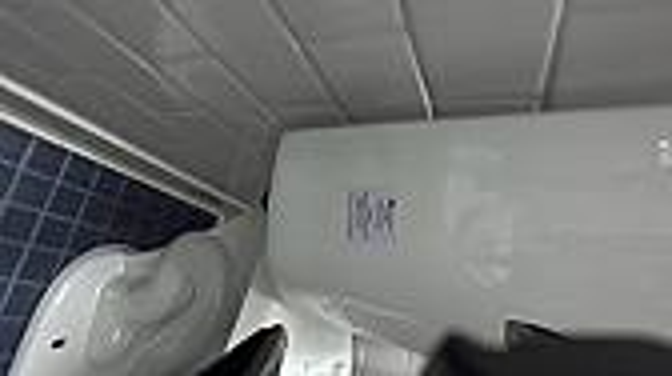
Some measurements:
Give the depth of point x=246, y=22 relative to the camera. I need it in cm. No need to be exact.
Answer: It's roughly 26 cm from the lens.
